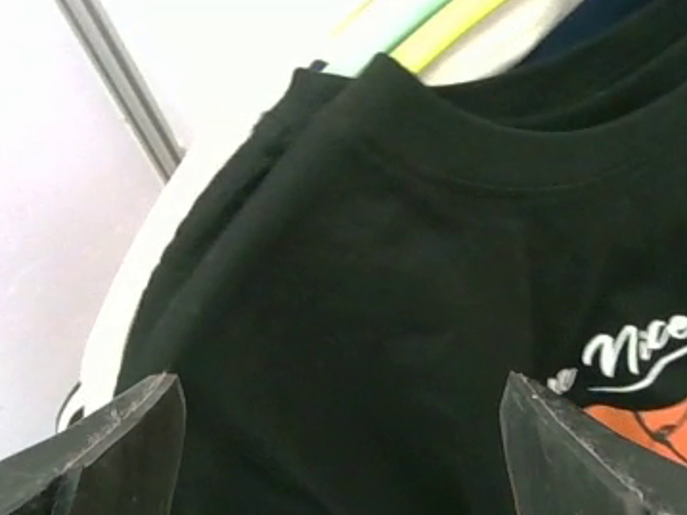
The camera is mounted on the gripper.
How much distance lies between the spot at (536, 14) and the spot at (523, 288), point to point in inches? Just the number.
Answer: 3.8
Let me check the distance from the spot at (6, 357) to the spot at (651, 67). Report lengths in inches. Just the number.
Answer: 28.7
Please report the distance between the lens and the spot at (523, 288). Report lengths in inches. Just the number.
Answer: 9.6
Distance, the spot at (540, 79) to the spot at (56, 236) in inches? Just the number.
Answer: 27.1
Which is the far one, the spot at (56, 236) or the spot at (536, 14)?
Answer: spot at (56, 236)
